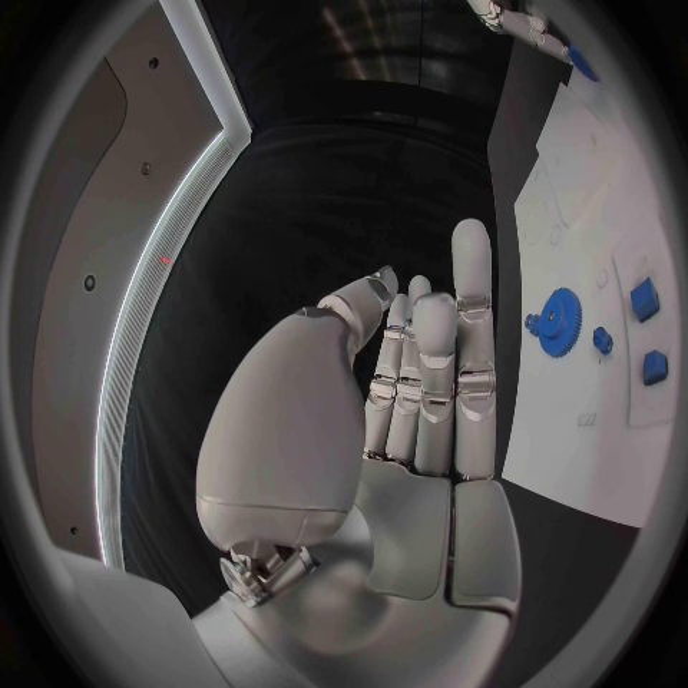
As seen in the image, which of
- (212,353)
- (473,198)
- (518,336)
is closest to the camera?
(518,336)

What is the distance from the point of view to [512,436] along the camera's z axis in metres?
0.19

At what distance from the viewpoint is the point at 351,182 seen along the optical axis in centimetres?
64.7

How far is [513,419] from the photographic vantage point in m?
0.19

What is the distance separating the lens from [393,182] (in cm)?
59.7

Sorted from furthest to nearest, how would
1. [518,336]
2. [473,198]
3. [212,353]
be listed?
[212,353], [473,198], [518,336]

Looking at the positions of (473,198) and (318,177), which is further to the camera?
(318,177)

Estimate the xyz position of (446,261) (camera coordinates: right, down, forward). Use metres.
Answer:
(0.290, -0.194, 0.504)

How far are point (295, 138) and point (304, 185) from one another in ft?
1.51

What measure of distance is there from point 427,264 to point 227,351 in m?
0.72

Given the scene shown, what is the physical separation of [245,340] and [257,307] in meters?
0.10

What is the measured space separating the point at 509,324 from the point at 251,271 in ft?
2.64

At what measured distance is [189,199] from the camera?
95.8 centimetres

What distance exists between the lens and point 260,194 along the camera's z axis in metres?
0.81

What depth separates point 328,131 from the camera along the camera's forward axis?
790 mm

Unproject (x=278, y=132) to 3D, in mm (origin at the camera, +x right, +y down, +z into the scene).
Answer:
(-461, -1154, 970)

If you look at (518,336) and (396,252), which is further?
(396,252)

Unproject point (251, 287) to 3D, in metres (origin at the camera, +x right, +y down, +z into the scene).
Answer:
(-0.359, -0.173, 0.671)

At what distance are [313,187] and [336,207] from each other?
6.78 inches

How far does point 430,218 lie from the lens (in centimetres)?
53.0

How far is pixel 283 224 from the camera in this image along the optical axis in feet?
2.29

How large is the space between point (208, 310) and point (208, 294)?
0.07 m
